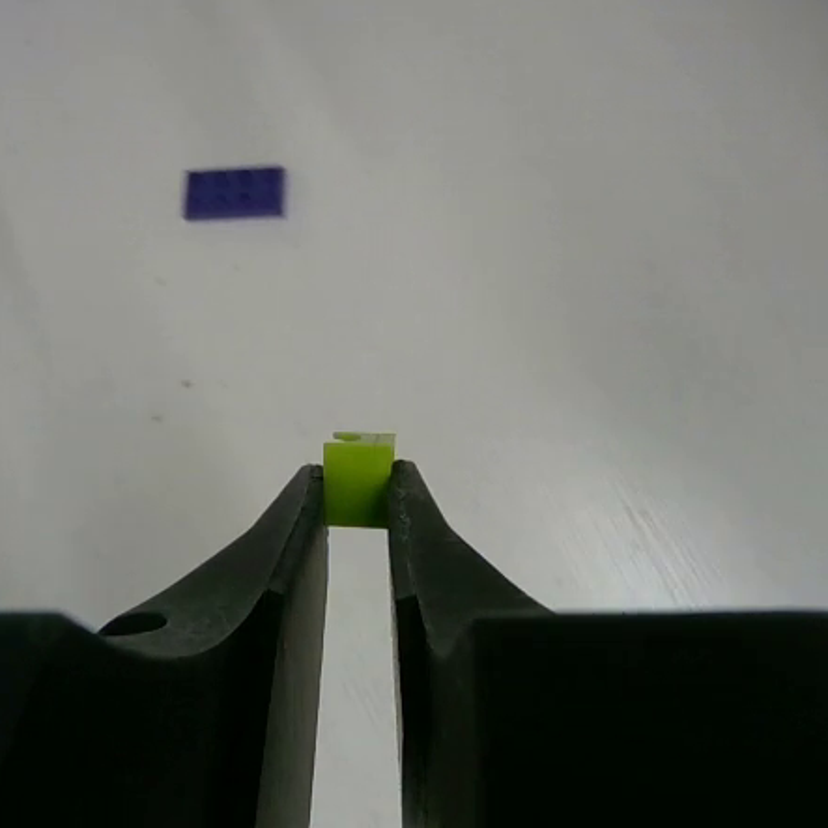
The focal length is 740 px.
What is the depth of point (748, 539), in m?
0.393
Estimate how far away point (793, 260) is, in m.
0.429
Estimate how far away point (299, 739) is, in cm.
9.2
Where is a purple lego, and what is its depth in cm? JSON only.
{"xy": [227, 193], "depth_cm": 46.6}
